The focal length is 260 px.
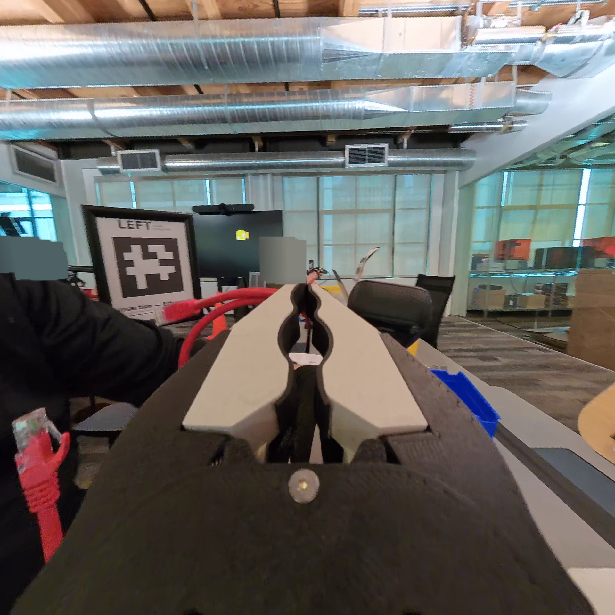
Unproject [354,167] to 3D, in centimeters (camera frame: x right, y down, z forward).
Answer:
(77.5, -230.9, 426.2)

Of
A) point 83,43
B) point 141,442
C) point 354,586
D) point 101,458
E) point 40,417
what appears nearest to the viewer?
point 354,586

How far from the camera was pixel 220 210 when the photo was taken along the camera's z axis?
12.162ft

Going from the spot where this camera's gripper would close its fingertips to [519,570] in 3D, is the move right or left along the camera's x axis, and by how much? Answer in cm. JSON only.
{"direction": "right", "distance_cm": 3.2}

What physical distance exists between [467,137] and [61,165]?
23.822ft

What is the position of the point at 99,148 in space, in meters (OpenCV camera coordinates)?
(-3.793, -2.895, 4.697)

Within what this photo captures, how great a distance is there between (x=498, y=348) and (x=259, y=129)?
397.4 cm

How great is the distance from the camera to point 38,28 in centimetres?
217.1

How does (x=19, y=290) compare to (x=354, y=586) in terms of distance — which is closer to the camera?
(x=354, y=586)

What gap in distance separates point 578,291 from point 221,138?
17.711 feet

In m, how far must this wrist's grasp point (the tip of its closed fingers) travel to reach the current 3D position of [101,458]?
1.994

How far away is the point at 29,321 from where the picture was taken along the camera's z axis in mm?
318

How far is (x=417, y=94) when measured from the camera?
2.890 meters

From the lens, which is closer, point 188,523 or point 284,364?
point 188,523

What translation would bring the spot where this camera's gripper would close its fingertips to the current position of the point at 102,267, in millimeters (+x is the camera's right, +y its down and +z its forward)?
(-495, -82, 468)

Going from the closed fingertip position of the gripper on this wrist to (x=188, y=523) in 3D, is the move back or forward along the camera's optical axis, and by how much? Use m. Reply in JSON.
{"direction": "back", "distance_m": 0.108}

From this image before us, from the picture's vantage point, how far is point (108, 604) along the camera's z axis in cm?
3.7

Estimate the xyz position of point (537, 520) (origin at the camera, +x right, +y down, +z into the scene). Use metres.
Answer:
(0.334, 0.309, 0.375)

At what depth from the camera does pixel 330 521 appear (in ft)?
0.147

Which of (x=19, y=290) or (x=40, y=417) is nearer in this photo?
(x=40, y=417)

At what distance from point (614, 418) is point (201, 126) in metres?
3.965

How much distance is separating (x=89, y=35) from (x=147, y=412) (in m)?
3.589

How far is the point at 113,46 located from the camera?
7.172 feet

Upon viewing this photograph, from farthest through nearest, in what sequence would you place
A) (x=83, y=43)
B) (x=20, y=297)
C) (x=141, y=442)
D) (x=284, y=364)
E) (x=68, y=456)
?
(x=83, y=43) → (x=68, y=456) → (x=20, y=297) → (x=284, y=364) → (x=141, y=442)

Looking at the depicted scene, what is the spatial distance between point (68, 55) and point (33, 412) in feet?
11.645

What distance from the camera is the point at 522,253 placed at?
4.657 metres

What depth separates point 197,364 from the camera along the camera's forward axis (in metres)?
0.080
